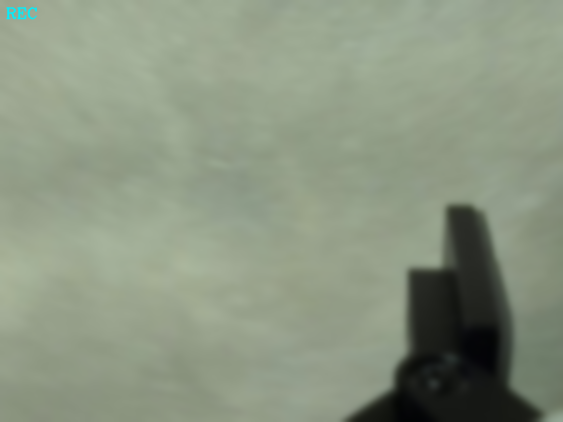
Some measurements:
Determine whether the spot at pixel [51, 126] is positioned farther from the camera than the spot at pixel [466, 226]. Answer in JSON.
{"result": true}
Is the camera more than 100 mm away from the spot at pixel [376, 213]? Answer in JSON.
{"result": true}
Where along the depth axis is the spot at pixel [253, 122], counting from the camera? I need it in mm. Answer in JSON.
{"result_mm": 220}
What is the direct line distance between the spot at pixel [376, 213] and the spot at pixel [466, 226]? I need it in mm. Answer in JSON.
{"result_mm": 94}
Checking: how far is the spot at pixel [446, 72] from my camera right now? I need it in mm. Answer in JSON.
{"result_mm": 209}
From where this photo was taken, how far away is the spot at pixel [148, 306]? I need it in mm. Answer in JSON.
{"result_mm": 246}
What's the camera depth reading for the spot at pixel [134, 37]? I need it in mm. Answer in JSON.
{"result_mm": 214}
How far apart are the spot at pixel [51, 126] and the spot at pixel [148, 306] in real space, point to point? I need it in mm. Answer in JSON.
{"result_mm": 60}
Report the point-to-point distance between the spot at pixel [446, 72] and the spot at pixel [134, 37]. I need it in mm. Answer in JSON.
{"result_mm": 83}
